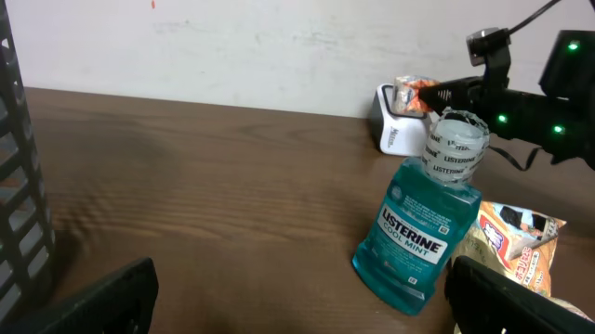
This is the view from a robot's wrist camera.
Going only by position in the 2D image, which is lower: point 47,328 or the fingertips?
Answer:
point 47,328
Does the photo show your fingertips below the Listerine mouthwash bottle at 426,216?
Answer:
yes
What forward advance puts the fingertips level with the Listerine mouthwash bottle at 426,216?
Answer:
11.3 cm
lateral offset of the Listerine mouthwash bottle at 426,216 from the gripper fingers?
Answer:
right: 9.4 cm
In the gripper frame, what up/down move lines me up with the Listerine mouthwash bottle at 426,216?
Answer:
down: 5.8 cm
